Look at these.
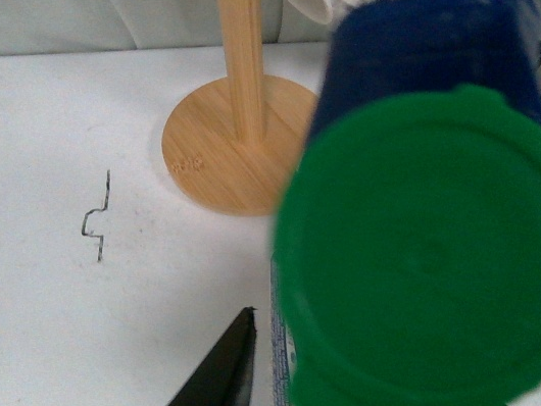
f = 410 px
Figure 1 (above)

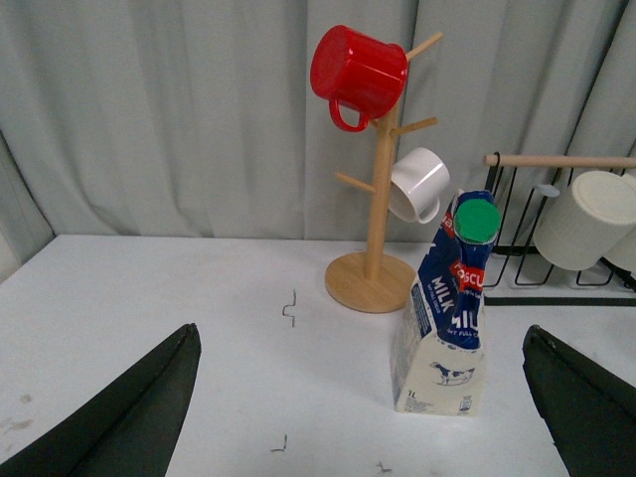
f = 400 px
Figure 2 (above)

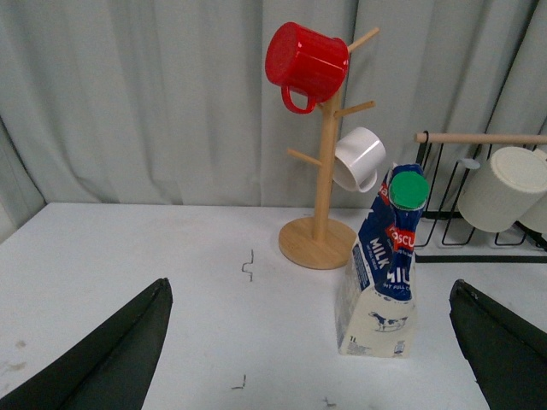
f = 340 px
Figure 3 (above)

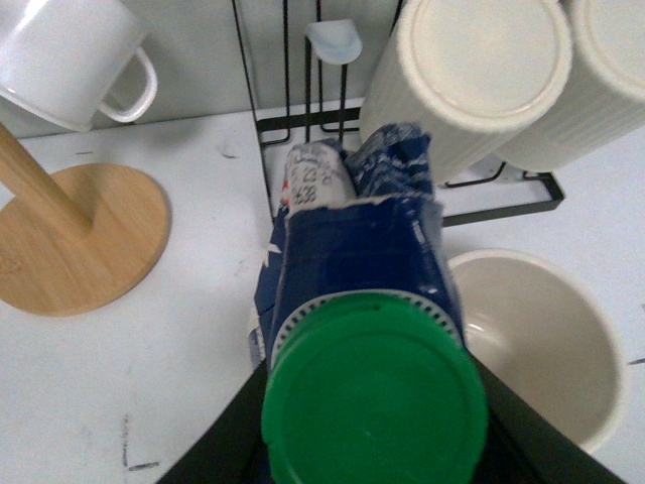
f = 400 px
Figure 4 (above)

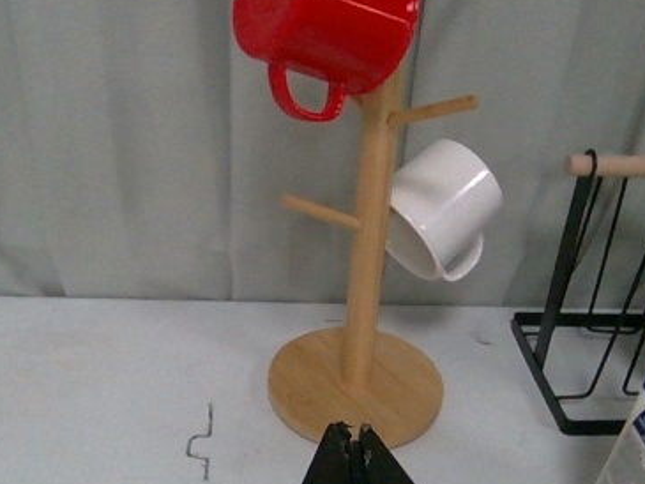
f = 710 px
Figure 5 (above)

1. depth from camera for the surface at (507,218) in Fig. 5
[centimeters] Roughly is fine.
56
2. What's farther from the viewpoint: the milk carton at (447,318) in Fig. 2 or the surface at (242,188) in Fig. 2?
surface at (242,188) in Fig. 2
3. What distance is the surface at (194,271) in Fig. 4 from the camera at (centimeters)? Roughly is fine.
29
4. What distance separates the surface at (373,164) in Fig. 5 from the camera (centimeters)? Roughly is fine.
42
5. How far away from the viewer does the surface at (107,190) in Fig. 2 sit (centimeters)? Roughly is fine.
59
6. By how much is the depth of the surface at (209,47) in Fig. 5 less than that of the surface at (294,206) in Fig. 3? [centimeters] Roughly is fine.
16
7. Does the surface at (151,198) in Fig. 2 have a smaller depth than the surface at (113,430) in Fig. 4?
no
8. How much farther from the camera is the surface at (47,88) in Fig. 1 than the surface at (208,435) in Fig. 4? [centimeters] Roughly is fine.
28
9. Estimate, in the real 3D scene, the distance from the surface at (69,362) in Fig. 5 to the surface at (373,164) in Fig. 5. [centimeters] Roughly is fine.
28
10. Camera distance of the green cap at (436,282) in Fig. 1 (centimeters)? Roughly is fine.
6
